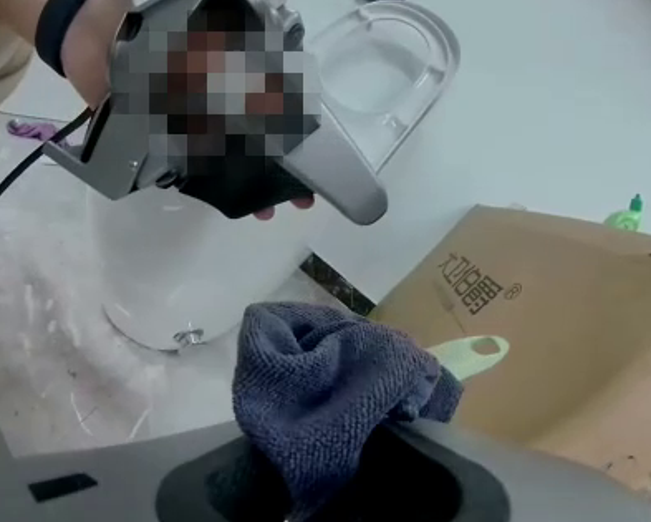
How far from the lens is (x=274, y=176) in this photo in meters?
0.14

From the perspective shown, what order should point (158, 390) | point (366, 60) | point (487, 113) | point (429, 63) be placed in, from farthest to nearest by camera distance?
point (487, 113) > point (366, 60) > point (429, 63) > point (158, 390)

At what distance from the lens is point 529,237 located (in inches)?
15.97

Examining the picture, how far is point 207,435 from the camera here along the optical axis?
0.227ft

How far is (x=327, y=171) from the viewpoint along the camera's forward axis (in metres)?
0.11

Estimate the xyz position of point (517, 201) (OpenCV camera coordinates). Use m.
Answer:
(0.704, -0.237, 0.778)

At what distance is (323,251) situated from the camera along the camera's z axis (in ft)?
3.26

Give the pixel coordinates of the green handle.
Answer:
[472,350]

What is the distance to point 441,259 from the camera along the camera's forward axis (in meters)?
0.73

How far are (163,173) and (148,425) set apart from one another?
373mm

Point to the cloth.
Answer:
[320,393]

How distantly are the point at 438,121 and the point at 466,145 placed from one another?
12.8 centimetres

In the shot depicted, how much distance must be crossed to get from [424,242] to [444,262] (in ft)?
0.74

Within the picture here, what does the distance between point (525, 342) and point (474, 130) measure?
796 mm

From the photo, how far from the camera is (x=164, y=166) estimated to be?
0.11 m

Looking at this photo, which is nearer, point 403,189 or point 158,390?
point 158,390

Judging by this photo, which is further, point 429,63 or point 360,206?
point 429,63

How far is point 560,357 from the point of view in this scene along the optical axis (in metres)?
0.21

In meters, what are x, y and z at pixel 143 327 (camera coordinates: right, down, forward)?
(-0.305, 0.104, 0.357)
